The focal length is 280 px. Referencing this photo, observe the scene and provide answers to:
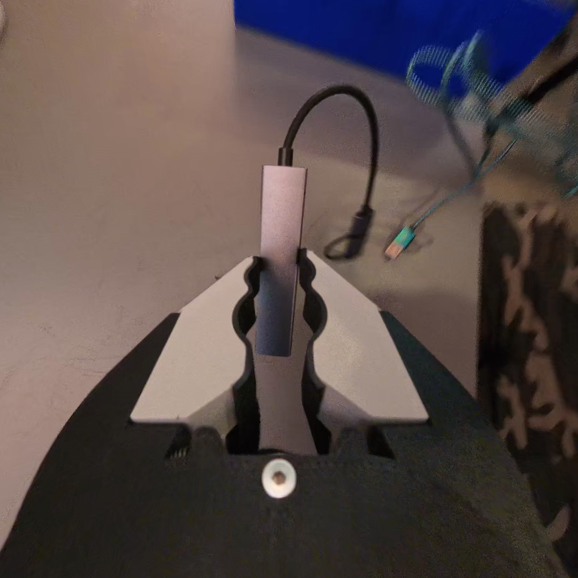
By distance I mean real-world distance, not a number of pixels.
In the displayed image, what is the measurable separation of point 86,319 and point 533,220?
0.542 m

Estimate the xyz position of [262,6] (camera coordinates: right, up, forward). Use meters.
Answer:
(-0.026, 0.257, 0.249)

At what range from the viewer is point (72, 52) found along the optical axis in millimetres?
226

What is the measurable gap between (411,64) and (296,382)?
323mm

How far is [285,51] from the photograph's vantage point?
0.913ft

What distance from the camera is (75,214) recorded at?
210 mm

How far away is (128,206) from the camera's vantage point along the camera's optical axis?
22.1cm

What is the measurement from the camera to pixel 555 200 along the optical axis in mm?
1233

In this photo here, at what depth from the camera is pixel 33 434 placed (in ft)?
0.601

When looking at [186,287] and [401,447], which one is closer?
[401,447]

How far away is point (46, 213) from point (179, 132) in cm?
12.4

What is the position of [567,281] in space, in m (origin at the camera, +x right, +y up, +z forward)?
(0.359, 0.010, 0.373)

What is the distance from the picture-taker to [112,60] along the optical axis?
233mm

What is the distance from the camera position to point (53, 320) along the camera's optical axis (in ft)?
0.644

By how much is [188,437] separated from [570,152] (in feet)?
1.150

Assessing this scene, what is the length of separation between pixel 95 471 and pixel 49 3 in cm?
36.7

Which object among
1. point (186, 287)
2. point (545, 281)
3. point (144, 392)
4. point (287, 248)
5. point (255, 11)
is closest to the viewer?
point (144, 392)

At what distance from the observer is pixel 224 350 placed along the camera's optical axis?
0.079m

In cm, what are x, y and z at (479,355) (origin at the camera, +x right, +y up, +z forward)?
(26.5, -9.4, 40.2)

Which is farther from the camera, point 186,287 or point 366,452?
point 186,287

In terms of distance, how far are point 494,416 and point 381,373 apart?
0.371m

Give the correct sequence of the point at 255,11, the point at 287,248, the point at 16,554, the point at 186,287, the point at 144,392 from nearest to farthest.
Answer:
the point at 16,554
the point at 144,392
the point at 287,248
the point at 186,287
the point at 255,11

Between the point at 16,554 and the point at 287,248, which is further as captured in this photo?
the point at 287,248
